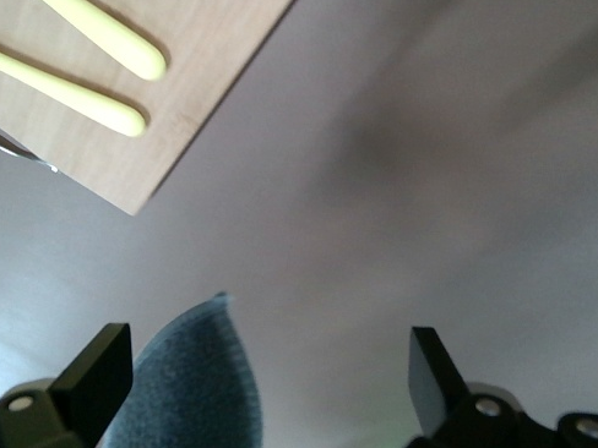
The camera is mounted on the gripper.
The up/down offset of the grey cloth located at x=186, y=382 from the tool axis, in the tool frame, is 2.1 cm down.
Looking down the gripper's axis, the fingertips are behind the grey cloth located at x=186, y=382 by 0.6 cm.
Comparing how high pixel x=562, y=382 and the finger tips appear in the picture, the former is lower.
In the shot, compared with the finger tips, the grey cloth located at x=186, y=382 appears lower.
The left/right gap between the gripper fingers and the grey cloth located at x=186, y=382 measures 3.3 cm to the left.
